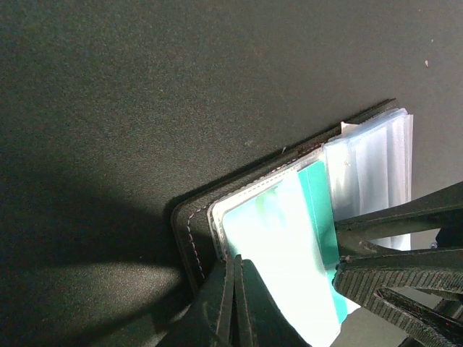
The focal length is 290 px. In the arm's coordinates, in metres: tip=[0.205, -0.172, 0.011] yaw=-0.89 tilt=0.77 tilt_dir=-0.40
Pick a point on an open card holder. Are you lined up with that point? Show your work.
Open card holder: pixel (189, 231)
Where the gripper would land if lowered straight down: (220, 266)
Gap right in the image ≈ -0.015 m
Gap up in the image ≈ 0.017 m
Image right, in the arm's axes = (cos(yaw), sin(yaw)) = (cos(-0.89), sin(-0.89)) = (0.629, -0.777)
Image up, in the arm's axes = (-sin(yaw), cos(yaw)) = (0.777, 0.629)
Move = gap right × image right + gap up × image up = -0.015 × (0.629, -0.777) + 0.017 × (0.777, 0.629) = (0.004, 0.022) m
Target = tip + move = (0.205, -0.172) + (0.004, 0.022) = (0.209, -0.150) m
Distance to move = √(0.004² + 0.022²) = 0.022 m
Lined up (within 0.02 m)? 0.022 ≥ 0.02, so no
